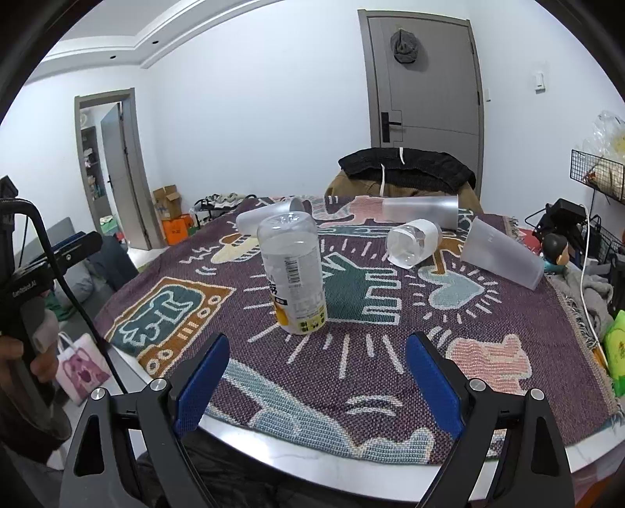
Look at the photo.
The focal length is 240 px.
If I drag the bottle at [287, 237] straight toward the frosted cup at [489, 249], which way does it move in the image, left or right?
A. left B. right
B. right
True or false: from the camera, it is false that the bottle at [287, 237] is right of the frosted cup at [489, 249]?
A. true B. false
A. true
